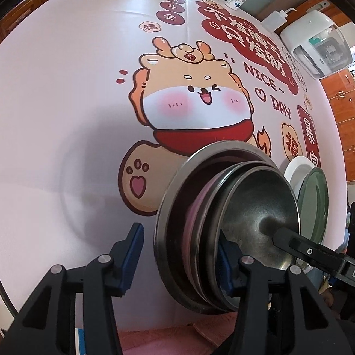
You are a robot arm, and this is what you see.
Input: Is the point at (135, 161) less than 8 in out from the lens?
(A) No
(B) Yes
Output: B
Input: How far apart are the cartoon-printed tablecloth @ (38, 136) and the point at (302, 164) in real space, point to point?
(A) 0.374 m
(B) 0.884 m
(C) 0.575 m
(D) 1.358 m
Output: A
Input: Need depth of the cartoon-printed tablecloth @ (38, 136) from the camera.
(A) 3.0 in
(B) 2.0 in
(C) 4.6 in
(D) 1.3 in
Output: C
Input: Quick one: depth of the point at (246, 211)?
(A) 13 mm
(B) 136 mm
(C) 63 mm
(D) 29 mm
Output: B
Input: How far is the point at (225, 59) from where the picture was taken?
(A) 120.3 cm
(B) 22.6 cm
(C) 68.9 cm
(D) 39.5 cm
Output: B
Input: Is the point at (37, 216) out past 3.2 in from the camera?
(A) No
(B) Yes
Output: B
